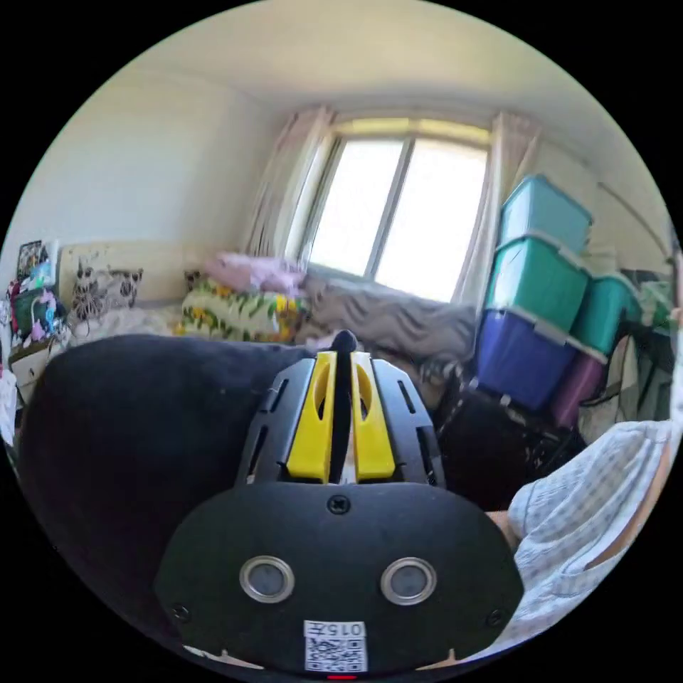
**Question:** what is distance of pixel (236, 326) to the camera
**Answer:** 3.8 ft

**Question:** I'd like the distance from the camera to pixel (233, 286).
**Answer:** 3.9 ft

**Question:** What's the distance from my viewpoint to pixel (312, 181)?
**Answer:** 4.8 ft

